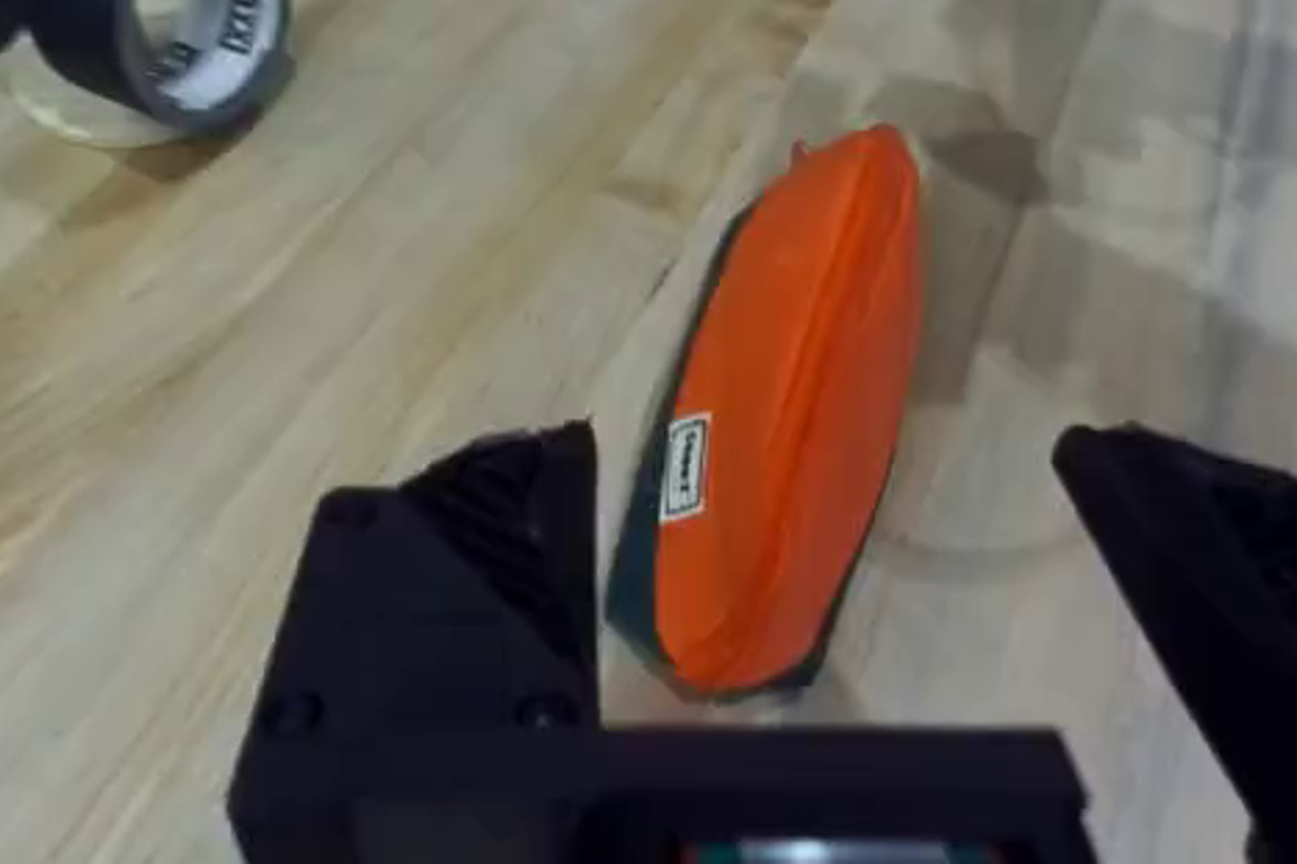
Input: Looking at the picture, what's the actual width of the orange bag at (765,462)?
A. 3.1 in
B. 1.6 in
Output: A. 3.1 in
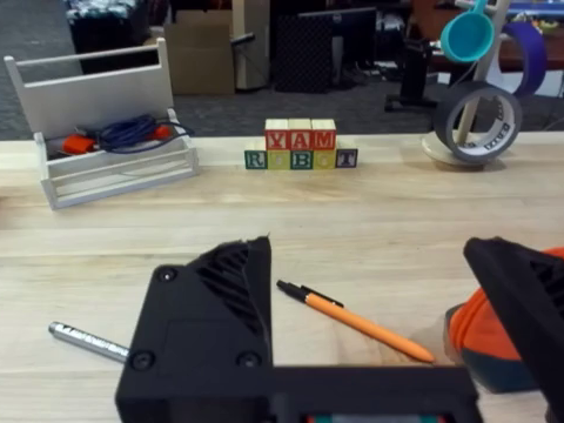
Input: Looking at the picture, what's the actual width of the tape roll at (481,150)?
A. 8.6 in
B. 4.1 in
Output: B. 4.1 in
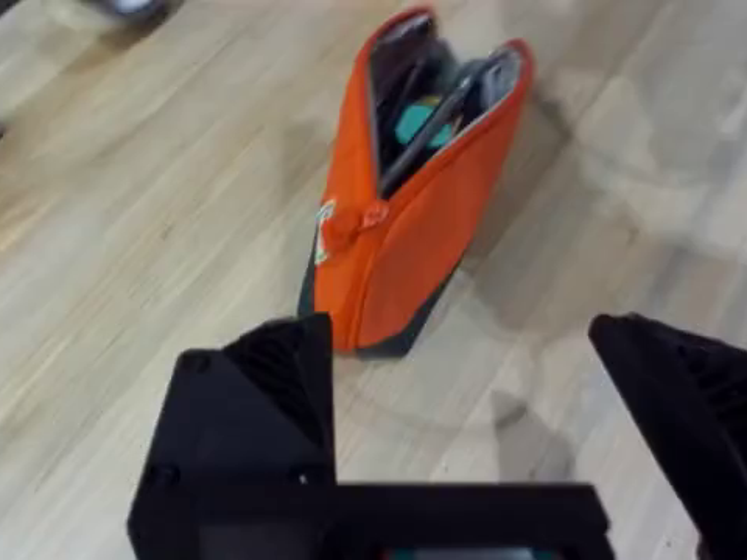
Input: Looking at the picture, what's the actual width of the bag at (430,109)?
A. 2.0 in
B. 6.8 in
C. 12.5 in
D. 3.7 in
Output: D. 3.7 in
